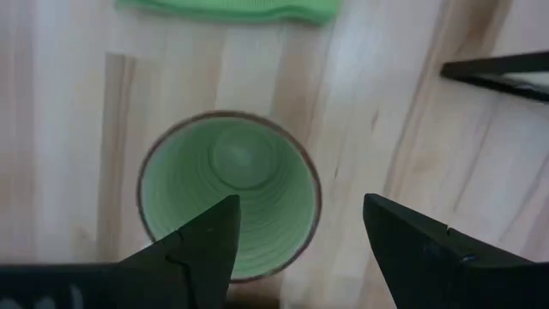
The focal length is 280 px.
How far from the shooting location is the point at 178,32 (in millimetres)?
209

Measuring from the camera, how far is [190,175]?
18.6 centimetres

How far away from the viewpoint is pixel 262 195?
23.3 cm

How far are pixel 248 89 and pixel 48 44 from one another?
0.15 metres

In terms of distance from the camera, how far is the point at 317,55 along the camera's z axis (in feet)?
0.71

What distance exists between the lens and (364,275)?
26.6 centimetres

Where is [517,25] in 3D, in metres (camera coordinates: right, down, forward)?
(0.188, -0.102, 0.215)

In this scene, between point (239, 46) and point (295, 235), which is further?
point (239, 46)

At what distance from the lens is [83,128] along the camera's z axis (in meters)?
0.22

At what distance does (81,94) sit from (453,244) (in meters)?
0.26

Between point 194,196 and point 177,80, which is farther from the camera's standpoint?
point 177,80

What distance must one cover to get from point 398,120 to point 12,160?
1.050 feet

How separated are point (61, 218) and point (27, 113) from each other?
3.60 inches

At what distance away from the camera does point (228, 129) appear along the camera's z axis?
0.734ft

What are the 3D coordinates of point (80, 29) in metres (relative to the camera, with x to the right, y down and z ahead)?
(-0.145, -0.094, 0.206)

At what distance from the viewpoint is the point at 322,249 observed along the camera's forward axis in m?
0.26

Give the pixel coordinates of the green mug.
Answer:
(266, 206)

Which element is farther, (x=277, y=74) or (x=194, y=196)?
(x=277, y=74)
